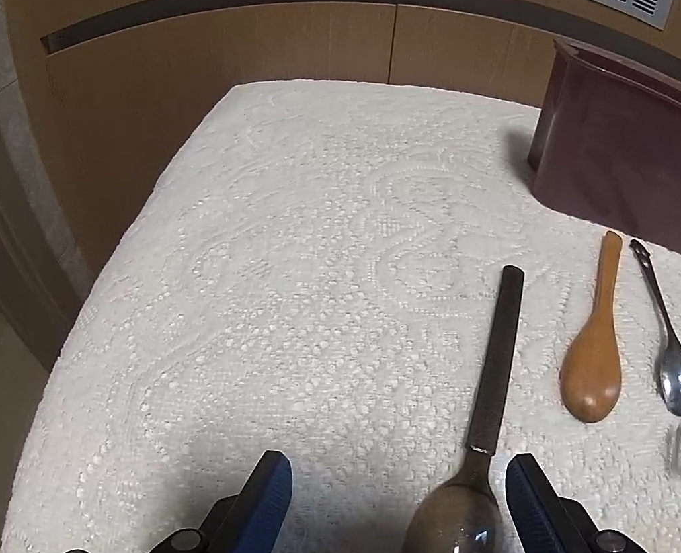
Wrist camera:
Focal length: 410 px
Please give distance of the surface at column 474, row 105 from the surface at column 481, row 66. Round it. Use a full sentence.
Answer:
Measured in 3D, the distance from the surface at column 474, row 105 to the surface at column 481, row 66 is 6 centimeters.
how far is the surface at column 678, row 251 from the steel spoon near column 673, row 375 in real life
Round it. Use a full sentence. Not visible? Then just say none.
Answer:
Measured in 3D, the distance from the steel spoon near column 673, row 375 to the surface at column 678, row 251 is 14 centimeters.
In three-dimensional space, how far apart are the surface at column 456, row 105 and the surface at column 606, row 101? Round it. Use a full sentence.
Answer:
Measured in 3D, the distance from the surface at column 456, row 105 to the surface at column 606, row 101 is 20 centimeters.
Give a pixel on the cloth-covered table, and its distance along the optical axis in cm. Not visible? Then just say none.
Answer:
column 294, row 269, 20 centimeters
